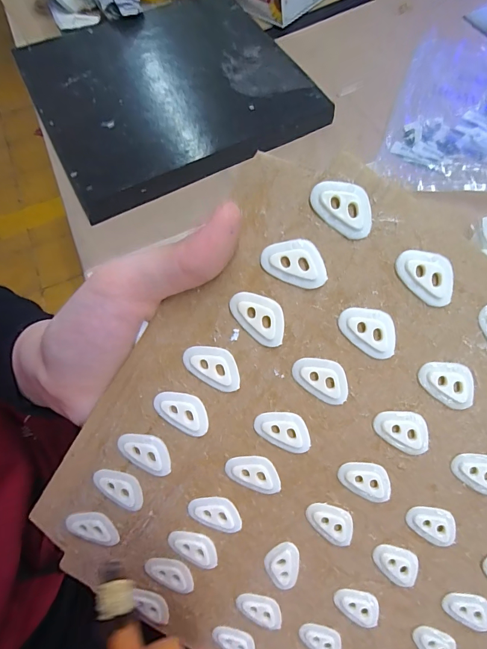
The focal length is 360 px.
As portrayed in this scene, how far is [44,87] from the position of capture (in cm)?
47.4

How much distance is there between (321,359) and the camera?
147mm

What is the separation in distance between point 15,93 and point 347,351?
1923mm

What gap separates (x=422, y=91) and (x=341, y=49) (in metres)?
0.17

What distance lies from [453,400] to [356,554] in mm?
88

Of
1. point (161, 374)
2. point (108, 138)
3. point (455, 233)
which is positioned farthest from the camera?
point (108, 138)

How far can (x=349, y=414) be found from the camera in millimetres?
149

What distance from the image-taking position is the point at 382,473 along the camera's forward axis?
0.15m

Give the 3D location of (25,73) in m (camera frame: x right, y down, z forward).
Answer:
(-0.267, -0.310, 0.492)

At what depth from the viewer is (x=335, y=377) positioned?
0.479ft

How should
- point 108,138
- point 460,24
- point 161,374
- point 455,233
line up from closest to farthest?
point 455,233 → point 161,374 → point 108,138 → point 460,24

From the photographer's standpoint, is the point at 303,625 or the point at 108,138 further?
the point at 108,138

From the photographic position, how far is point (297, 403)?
0.15m

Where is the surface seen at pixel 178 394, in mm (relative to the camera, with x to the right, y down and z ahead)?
(-27, 32, 159)

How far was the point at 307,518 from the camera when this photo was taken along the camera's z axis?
0.16m

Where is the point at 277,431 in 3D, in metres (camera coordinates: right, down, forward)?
(0.016, 0.048, 0.154)

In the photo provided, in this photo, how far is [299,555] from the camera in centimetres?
16.4

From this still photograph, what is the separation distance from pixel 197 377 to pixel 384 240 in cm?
9.6

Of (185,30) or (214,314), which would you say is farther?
(185,30)

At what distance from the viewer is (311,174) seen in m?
0.14

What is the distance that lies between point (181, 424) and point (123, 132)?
396 millimetres

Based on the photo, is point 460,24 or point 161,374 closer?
point 161,374

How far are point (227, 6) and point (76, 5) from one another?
0.696 ft
